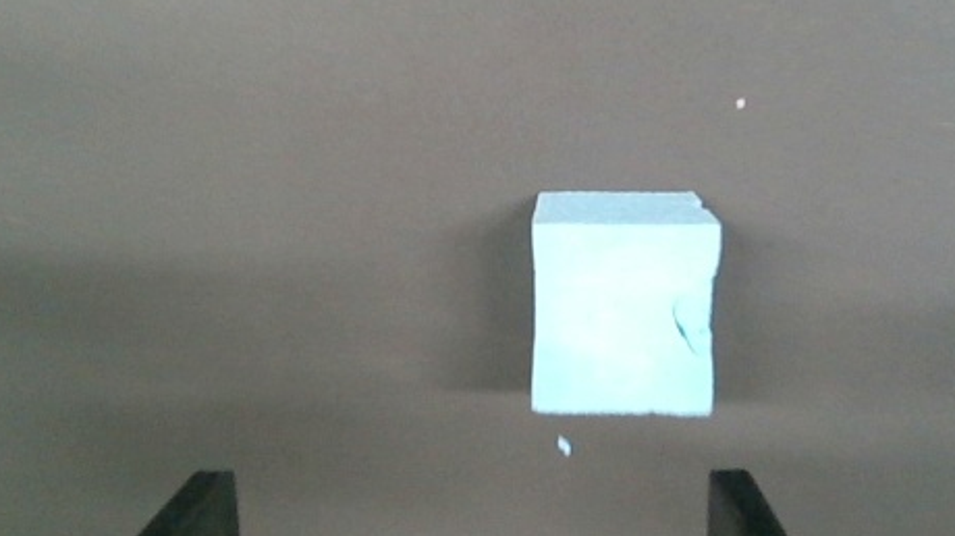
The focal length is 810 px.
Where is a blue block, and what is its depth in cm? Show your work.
Location: (625, 304)
Edges: (534, 304), (713, 304)
Size in pixels = 713 - 534 = 179 px
Real size: about 5.5 cm
Distance = focal length * real size / size in pixels = 810 * 5.5 / 179 = 24.9 cm
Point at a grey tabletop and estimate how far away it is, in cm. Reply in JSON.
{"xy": [256, 28], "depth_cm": 29.7}
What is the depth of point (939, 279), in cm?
30.0
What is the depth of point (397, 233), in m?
0.31
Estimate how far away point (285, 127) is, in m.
0.30
